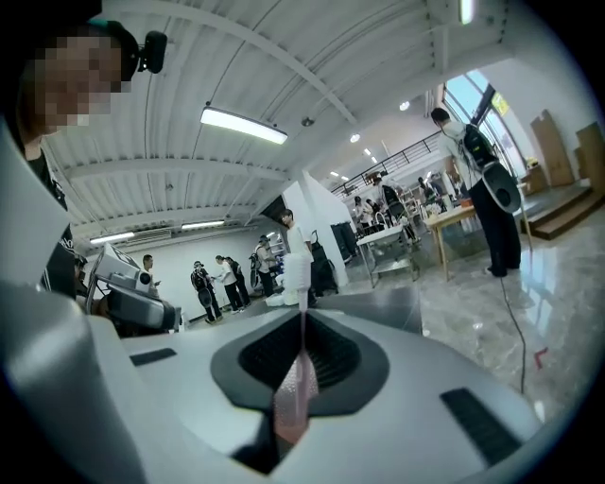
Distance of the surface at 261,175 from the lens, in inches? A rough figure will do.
It's 101 inches away.
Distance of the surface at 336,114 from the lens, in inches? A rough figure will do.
It's 71 inches away.
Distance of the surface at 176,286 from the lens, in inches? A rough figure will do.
It's 122 inches away.
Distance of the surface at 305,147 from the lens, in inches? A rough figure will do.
It's 96 inches away.
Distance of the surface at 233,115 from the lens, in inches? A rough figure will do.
It's 43 inches away.
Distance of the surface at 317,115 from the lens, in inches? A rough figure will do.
It's 69 inches away.
